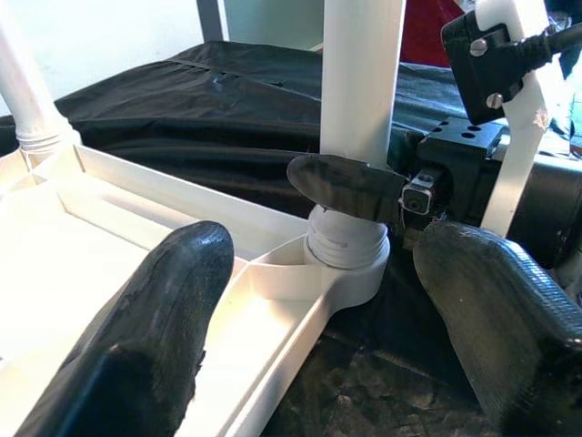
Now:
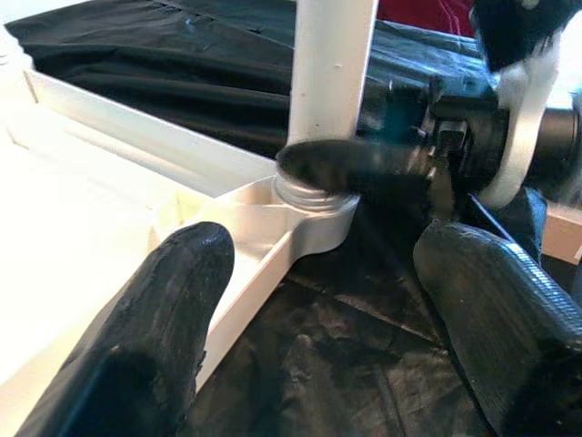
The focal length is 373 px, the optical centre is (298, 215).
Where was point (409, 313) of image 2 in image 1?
[447, 369]
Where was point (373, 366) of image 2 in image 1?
[416, 427]
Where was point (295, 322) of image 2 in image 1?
[334, 383]
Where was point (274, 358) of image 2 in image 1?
[317, 420]
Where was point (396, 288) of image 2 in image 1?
[432, 342]
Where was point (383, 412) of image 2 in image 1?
out of view
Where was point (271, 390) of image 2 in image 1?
out of view
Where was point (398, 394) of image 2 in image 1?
out of view
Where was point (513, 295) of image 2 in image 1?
on the gripper
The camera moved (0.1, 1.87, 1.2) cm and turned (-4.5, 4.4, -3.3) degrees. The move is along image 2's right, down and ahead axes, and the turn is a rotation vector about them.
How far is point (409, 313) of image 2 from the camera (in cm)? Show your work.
Same point in image 1: (447, 369)
Lens distortion: small
With the camera's turn undone = (447, 369) rotated by (4.5, -4.4, 3.3) degrees = (403, 339)
Shift in y = 339 − 313 = 26 px
Pixels from centre = 339 − 215 = 124 px
Depth = (focal length × move down − pixels from centre × move ahead) / shift = (373 × 1.87 − 124 × 1.2) / 26 = (697.51 − 148.8) / 26 = 548.71 / 26 = 21.1 cm
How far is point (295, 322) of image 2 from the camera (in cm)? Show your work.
Same point in image 1: (334, 383)
Lens distortion: small
With the camera's turn undone = (334, 383) rotated by (4.5, -4.4, 3.3) degrees = (296, 349)
Shift in y = 349 − 322 = 27 px
Pixels from centre = 349 − 215 = 134 px
Depth = (focal length × move down − pixels from centre × move ahead) / shift = (373 × 1.87 − 134 × 1.2) / 27 = (697.51 − 160.8) / 27 = 536.71 / 27 = 19.9 cm
